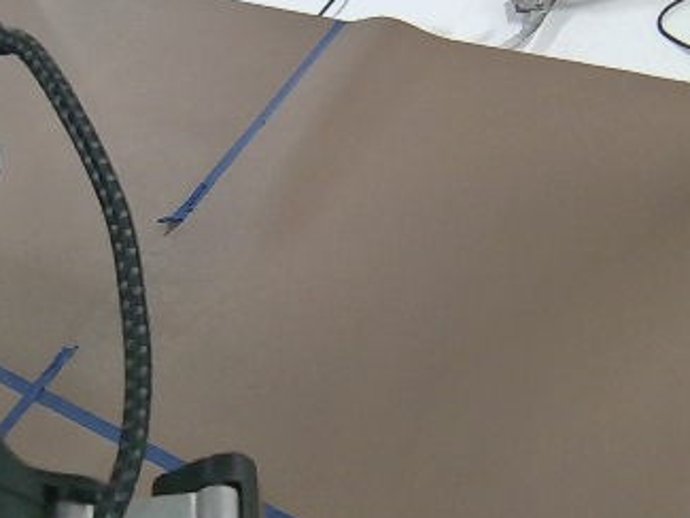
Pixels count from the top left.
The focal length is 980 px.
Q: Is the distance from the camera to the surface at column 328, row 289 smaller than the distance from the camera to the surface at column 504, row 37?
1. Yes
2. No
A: 1
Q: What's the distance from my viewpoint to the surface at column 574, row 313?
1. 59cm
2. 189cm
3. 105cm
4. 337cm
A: 1
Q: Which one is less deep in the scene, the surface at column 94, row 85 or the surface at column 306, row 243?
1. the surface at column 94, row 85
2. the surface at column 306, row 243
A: 2
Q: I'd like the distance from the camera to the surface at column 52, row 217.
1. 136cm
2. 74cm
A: 2
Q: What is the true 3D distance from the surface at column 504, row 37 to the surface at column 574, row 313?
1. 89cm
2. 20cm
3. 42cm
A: 3
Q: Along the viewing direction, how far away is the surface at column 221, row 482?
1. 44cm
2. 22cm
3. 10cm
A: 2
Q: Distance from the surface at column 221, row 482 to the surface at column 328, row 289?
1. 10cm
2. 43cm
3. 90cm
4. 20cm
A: 2
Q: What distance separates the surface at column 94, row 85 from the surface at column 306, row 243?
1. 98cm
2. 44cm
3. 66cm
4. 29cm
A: 4
